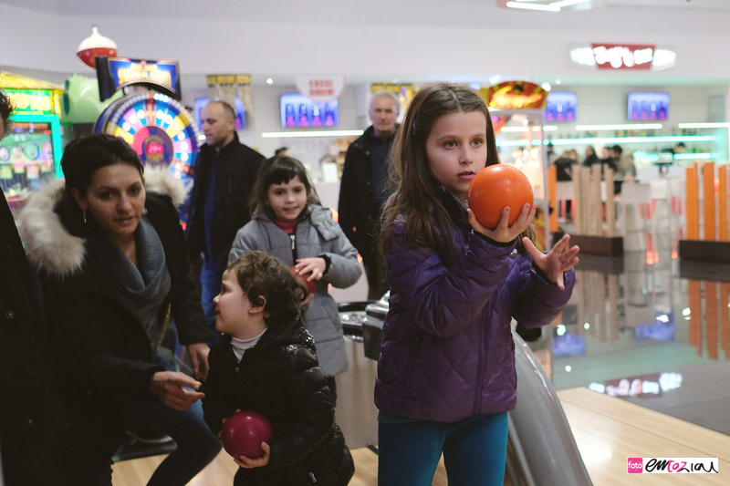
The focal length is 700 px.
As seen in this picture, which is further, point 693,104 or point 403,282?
point 693,104

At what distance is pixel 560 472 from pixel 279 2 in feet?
31.9

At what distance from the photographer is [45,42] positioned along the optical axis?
29.7 ft

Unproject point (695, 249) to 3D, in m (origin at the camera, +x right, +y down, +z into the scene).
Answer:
(4.34, 0.08, 9.17)

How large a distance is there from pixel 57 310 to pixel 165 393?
39 cm

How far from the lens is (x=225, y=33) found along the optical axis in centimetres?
1025

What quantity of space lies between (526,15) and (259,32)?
4.91m

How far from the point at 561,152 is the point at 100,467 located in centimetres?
1549

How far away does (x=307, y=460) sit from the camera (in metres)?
1.76

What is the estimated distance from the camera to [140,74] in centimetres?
456

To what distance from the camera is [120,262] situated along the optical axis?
6.66 ft

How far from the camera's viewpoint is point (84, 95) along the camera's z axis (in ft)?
17.9

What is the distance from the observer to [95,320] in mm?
1937

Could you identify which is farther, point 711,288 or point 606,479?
point 711,288

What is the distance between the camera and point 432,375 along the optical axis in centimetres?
148

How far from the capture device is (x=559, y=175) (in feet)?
42.3

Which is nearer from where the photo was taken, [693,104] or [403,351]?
[403,351]

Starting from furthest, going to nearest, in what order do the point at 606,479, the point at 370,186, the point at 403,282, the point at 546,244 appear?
the point at 546,244 → the point at 370,186 → the point at 606,479 → the point at 403,282

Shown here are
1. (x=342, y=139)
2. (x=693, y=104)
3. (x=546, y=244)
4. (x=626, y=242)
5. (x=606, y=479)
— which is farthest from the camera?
(x=693, y=104)

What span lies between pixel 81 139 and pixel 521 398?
1557 mm

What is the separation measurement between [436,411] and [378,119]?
3.01 metres

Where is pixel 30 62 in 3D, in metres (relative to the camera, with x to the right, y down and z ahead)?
(-4.25, -2.30, 8.89)

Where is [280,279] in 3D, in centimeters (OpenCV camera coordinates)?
(-22, 10, 184)
